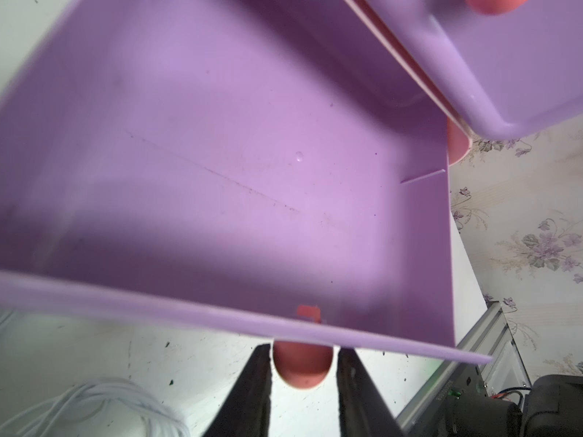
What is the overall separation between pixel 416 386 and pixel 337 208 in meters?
0.249

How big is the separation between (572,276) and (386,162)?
520 millimetres

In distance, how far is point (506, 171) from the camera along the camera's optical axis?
1.582 feet

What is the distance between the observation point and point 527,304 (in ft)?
1.537

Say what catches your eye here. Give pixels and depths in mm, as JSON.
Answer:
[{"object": "white earphones", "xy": [112, 390], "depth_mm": 136}]

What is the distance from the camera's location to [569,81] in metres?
0.103

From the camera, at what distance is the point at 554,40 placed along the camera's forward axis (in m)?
0.091

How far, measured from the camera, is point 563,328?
0.432 m

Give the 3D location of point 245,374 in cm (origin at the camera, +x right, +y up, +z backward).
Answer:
(-1.4, -4.6, -7.8)

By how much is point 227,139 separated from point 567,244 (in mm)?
619

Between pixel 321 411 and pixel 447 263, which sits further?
pixel 321 411

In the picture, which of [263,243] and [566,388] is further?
[566,388]

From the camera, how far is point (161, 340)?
0.508 feet

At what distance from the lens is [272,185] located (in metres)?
0.137

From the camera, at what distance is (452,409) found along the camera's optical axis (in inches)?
10.96

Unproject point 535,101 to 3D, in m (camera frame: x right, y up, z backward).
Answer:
(0.122, 0.055, -0.115)

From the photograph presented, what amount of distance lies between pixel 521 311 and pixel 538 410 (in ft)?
1.150
